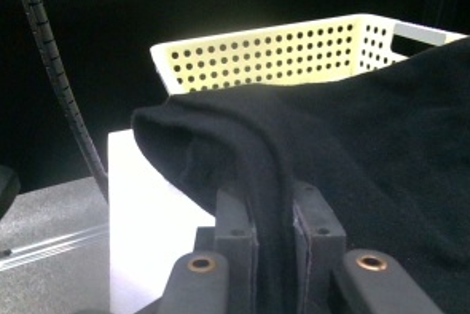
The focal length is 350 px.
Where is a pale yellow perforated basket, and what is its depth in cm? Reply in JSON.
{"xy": [324, 50], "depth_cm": 47.2}
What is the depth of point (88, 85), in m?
1.111
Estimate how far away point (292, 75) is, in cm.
47.7
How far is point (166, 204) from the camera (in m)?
0.299
